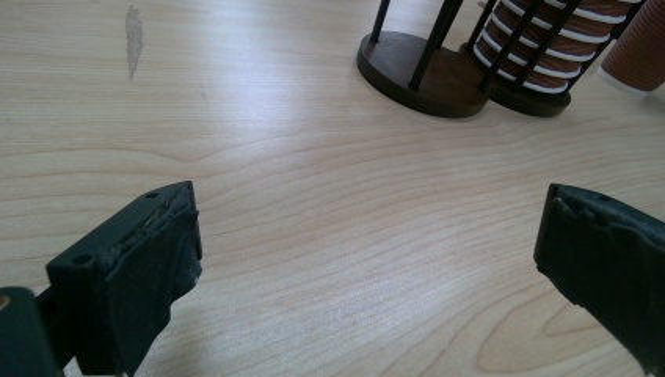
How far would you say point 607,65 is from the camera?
40.1cm

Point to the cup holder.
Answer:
[427, 66]

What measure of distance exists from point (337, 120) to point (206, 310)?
0.422 ft

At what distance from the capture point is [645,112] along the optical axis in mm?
361

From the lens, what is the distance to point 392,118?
216mm

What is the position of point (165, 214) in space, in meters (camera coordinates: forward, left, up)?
(0.071, 0.035, -0.006)

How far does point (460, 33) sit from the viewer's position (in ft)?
1.243

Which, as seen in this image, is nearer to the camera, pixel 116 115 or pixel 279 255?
pixel 279 255

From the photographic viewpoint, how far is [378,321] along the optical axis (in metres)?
0.119

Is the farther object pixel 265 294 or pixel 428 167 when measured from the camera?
pixel 428 167

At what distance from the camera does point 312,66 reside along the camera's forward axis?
0.775 ft

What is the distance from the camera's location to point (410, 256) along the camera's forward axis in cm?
14.3

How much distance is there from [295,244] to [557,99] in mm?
264

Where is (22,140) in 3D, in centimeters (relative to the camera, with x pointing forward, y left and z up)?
(13.4, 12.2, 1.9)

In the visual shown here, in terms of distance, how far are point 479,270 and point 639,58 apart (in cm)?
39.9

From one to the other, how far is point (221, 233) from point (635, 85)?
0.487 meters

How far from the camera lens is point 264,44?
0.241 metres
